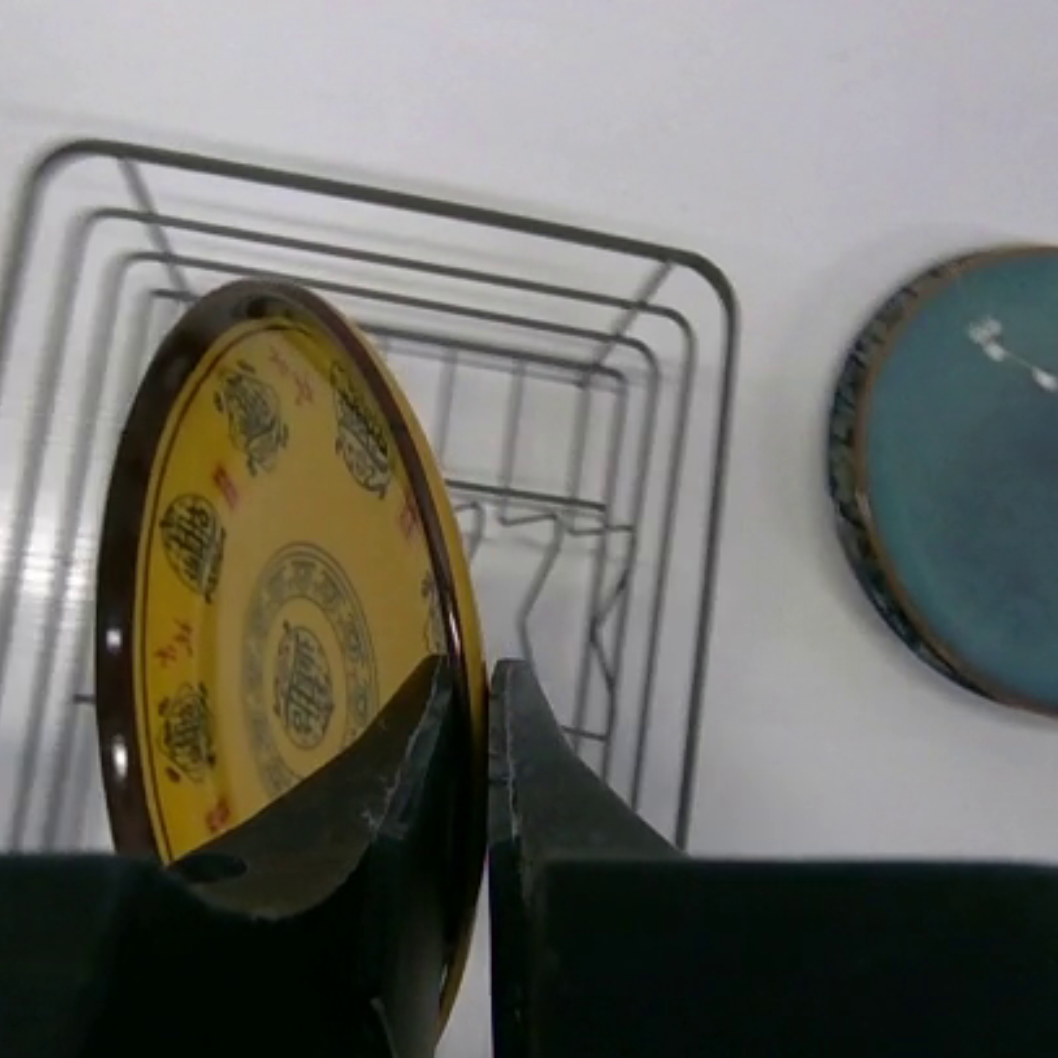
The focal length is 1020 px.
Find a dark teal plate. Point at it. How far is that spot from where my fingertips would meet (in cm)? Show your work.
Where the fingertips would meet: at (474, 682), depth ≈ 14.9 cm
Dark teal plate: at (1054, 482), depth ≈ 46.7 cm
Forward = object depth - fingertip depth = 46.7 - 14.9 = 31.8 cm
Right of the fingertips ≈ 25.4 cm
Down from the fingertips ≈ -5.1 cm
Total distance = sqrt(forward^2 + right^2 + down^2) = sqrt(31.8^2 + 25.4^2 + (-5.1)^2) = 41.0 cm
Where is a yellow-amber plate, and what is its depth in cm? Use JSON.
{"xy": [279, 552], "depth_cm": 19.7}
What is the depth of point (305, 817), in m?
0.086
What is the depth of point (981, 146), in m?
0.523
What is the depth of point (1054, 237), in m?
0.523
